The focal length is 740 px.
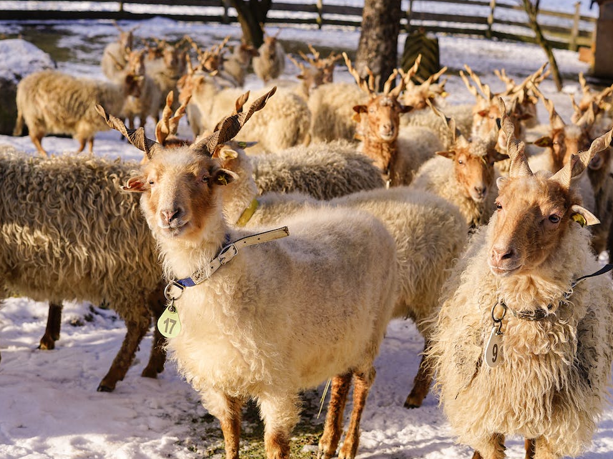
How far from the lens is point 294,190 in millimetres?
6367

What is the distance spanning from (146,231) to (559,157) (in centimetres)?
418

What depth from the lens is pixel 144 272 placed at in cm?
549

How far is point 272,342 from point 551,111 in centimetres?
499

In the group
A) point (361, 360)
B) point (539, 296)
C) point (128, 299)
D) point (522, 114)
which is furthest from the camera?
point (522, 114)

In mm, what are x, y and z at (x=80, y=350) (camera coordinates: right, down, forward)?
(-1845, 991, 6134)

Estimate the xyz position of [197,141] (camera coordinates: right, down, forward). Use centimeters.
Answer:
(-57, -46, 392)

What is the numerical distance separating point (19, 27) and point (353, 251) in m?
21.9

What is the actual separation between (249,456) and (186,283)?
157cm

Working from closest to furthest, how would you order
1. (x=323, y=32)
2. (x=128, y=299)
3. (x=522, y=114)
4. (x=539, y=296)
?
(x=539, y=296), (x=128, y=299), (x=522, y=114), (x=323, y=32)

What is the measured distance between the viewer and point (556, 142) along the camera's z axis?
7.26m

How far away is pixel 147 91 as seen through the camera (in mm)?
14075

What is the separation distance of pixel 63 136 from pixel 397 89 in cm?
726

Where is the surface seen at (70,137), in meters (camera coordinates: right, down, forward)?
(-4.10, -1.60, 13.14)

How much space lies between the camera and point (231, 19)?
2698 cm

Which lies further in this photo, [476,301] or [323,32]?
[323,32]

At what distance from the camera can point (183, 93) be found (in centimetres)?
1183

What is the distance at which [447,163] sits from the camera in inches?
272

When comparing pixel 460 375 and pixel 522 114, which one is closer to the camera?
pixel 460 375

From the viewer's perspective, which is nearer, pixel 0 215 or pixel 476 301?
pixel 476 301

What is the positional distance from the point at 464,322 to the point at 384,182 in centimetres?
340

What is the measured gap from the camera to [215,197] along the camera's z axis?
366cm

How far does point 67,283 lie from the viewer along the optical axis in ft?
17.8
